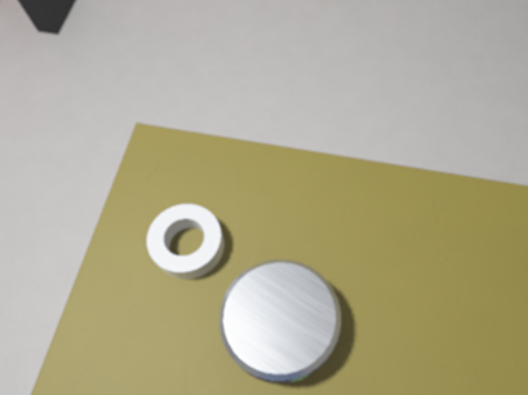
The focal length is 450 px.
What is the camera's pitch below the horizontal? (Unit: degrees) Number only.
63
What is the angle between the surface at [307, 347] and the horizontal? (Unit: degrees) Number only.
0
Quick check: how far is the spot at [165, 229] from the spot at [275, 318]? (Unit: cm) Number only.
11.5
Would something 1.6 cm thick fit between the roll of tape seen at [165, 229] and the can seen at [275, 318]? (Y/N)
Y
